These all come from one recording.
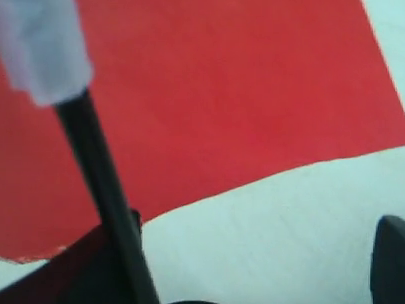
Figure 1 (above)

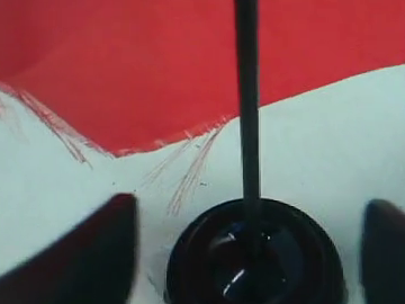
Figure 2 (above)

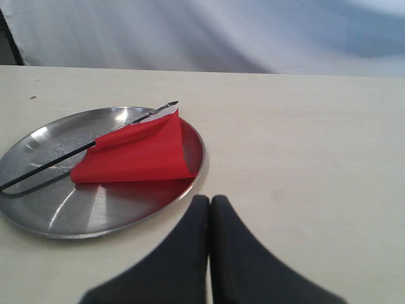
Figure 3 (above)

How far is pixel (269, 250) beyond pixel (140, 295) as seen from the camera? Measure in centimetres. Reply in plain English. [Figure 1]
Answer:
Looks like 11.3 cm.
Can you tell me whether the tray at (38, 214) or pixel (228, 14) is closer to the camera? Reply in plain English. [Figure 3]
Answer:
Pretty sure it's the tray at (38, 214).
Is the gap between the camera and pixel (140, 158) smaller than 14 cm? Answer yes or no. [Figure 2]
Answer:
no
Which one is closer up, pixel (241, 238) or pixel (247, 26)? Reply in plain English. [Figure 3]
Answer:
pixel (241, 238)
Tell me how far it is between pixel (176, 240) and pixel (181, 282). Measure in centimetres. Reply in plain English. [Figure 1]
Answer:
Close to 2.0 cm.
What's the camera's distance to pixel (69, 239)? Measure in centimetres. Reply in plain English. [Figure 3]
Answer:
The depth is 30.9 cm.
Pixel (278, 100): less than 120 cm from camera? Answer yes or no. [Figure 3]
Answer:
yes
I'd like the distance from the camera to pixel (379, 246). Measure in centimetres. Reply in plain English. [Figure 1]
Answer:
10.2 cm.
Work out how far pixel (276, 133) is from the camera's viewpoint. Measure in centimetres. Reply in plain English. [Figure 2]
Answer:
Approximately 26.4 cm.
